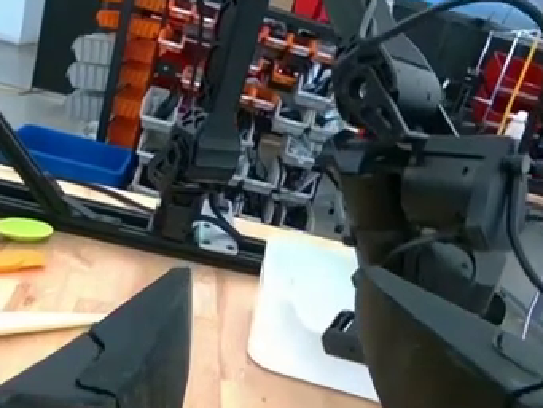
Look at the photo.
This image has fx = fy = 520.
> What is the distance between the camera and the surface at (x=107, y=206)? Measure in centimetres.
Roughly 65.7 centimetres from the viewpoint.
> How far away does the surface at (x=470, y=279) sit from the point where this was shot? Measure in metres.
I'd estimate 0.394 metres.
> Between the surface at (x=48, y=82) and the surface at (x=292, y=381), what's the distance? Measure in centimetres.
It comes to 434.9 centimetres.
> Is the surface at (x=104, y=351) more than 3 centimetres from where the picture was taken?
yes
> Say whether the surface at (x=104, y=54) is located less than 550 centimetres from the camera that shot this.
yes
